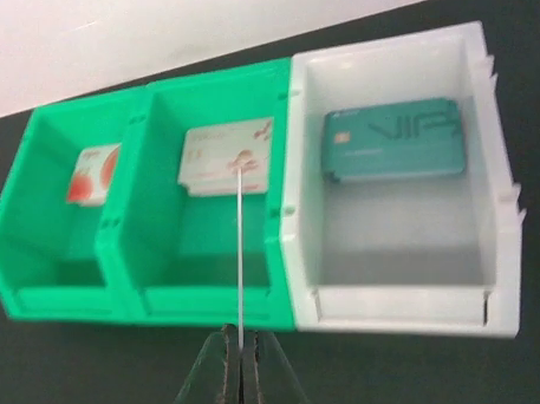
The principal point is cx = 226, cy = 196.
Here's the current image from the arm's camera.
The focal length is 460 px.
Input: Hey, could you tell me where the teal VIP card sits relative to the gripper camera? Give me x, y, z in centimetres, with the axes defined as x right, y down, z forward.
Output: [13.2, -4.1, 32.9]
